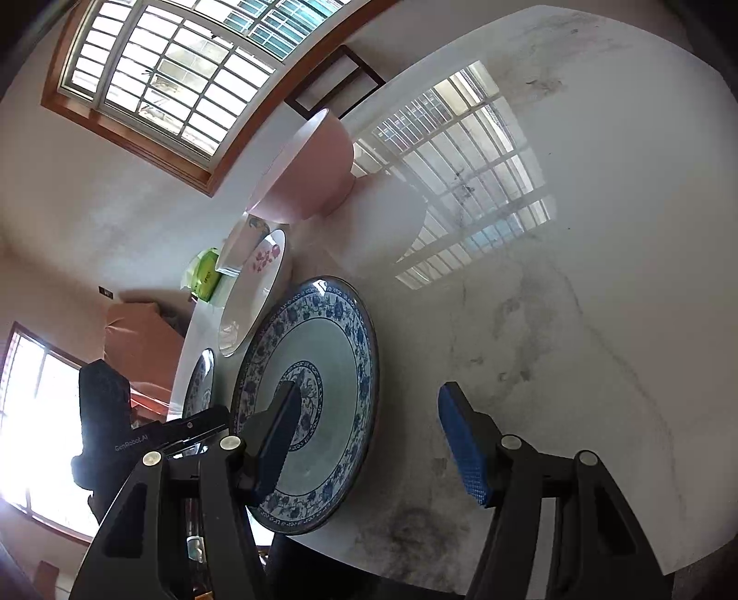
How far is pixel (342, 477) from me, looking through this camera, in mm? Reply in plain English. The camera is separated from pixel (342, 477) by 133 millimetres.
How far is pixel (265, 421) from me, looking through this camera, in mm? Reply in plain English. The camera is separated from pixel (265, 421) by 86 millimetres.
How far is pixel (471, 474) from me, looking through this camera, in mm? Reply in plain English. The camera is separated from pixel (471, 474) by 73 millimetres.
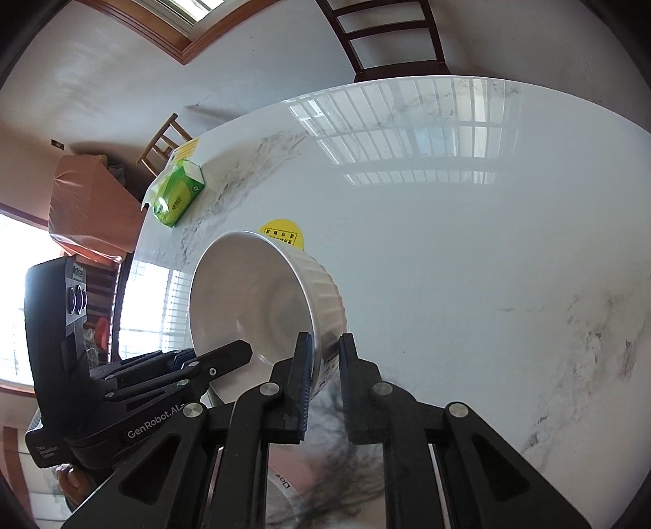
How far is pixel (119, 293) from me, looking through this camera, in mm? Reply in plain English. The camera is separated from pixel (119, 293) by 1833 millimetres.
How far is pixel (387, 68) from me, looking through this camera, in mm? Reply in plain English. The camera is separated from pixel (387, 68) by 661 millimetres.
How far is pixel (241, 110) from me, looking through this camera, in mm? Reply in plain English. The camera is separated from pixel (241, 110) by 1061 millimetres.
